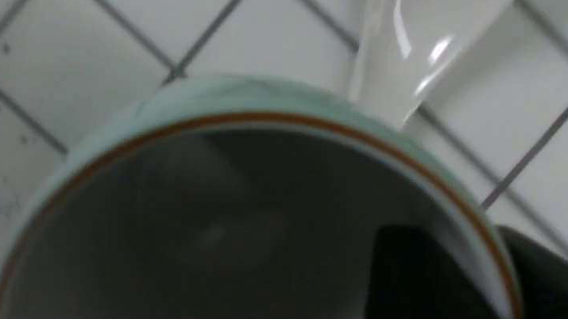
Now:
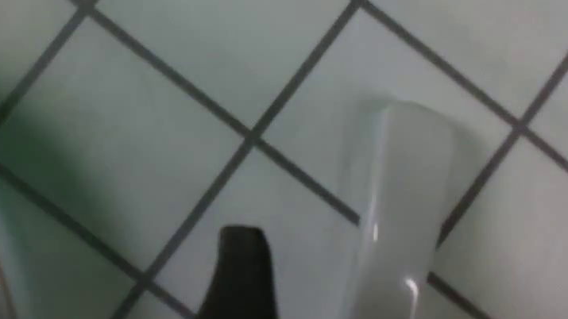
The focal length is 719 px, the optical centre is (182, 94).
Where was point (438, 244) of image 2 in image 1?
out of view
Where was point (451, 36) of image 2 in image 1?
out of view
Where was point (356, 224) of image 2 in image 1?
out of view
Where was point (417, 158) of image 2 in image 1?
out of view
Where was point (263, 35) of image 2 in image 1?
out of view
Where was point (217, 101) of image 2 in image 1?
out of view
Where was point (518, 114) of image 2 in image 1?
out of view
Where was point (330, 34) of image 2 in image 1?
out of view
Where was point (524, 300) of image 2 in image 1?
out of view
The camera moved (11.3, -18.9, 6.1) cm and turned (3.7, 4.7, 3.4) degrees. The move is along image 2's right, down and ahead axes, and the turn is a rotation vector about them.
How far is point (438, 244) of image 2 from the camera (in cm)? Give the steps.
Match in image 1: out of view, so can't triangulate
Estimated depth ≈ 16.6 cm
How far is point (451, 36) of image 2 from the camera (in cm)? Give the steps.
Match in image 1: out of view, so can't triangulate
Estimated depth ≈ 16.6 cm
